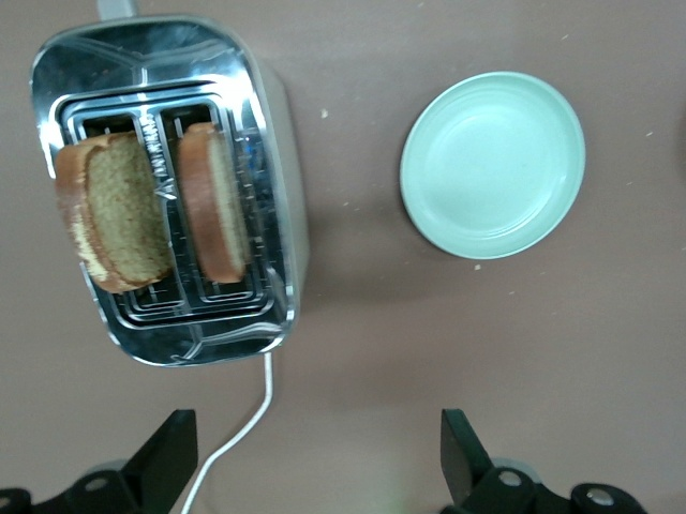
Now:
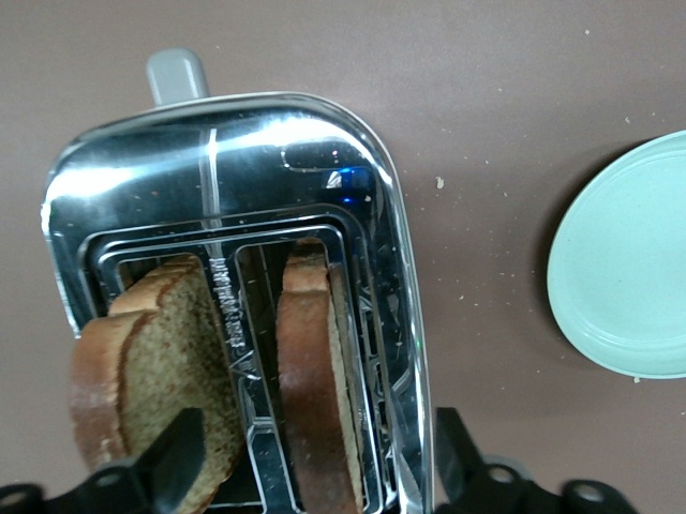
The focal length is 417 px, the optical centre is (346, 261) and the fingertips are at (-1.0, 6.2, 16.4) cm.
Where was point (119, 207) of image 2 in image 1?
[81, 80]
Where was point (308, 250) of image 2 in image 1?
[204, 119]
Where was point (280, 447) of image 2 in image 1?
[191, 250]
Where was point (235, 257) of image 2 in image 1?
[157, 116]
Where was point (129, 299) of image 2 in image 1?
[89, 140]
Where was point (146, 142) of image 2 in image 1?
[97, 40]
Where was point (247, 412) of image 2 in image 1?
[168, 224]
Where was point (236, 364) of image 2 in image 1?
[159, 188]
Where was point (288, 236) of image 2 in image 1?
[189, 102]
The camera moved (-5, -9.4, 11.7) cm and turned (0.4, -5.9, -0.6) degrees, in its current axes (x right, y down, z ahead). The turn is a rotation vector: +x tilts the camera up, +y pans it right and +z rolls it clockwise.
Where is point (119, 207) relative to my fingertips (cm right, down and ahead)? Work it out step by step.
Same point in image 1: (81, 80)
Lens distortion: small
Without the rotation = (81, 80) rotated by (-0.4, 5.9, 0.6) degrees = (140, 91)
Shift in y = 91 - 207 = -116 px
Pixels from centre = 91 - 261 = -170 px
Depth = (focal length * move down - pixels from centre * move ahead) / shift = (417 * (-9.4) - (-170) * 11.7) / (-116) = (-3919.8 - (-1989)) / (-116) = -1930.8 / (-116) = 16.6 cm
Right of the camera = (x - centre x) * depth / focal length = (119 - 346) * 16.6 / 417 = -9.0 cm
Down from the camera = (y - centre y) * depth / focal length = (207 - 261) * 16.6 / 417 = -2.1 cm
Offset = (right, down, depth) - fingertips = (-9.0, -2.1, 16.6) - (-1.0, 6.2, 16.4) = (-8.0, -8.3, 0.2) cm
Between the fingers? no
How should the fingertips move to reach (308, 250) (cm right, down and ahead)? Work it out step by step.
Same point in image 1: (204, 119)
Lens distortion: small
Without the rotation = (204, 119) rotated by (-0.4, 5.9, 0.6) degrees = (252, 125)
Shift in y = 125 - 250 = -125 px
Pixels from centre = 125 - 261 = -136 px
Depth = (focal length * move down - pixels from centre * move ahead) / shift = (417 * (-9.4) - (-136) * 11.7) / (-125) = (-3919.8 - (-1591.2)) / (-125) = -2328.6 / (-125) = 18.6 cm
Right of the camera = (x - centre x) * depth / focal length = (308 - 346) * 18.6 / 417 = -1.7 cm
Down from the camera = (y - centre y) * depth / focal length = (250 - 261) * 18.6 / 417 = -0.5 cm
Offset = (right, down, depth) - fingertips = (-1.7, -0.5, 18.6) - (-1.0, 6.2, 16.4) = (-0.7, -6.7, 2.2) cm
Between the fingers? no
